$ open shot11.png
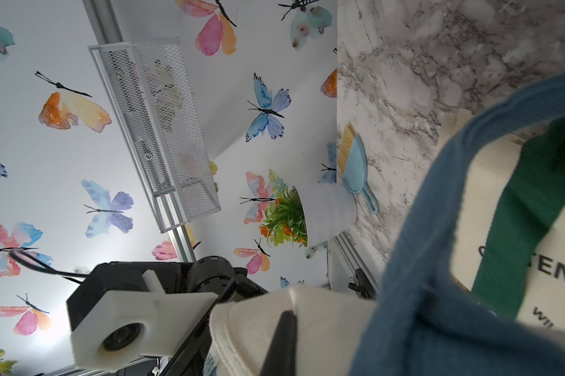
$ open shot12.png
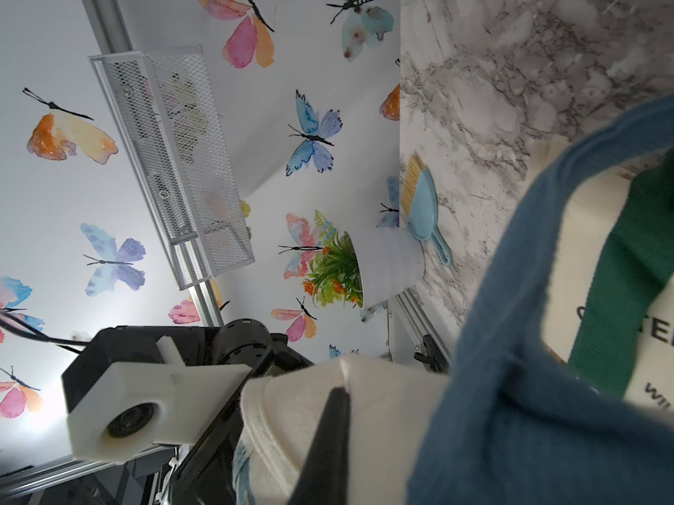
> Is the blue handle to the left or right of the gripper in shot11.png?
right
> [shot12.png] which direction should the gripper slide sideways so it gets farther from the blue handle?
left
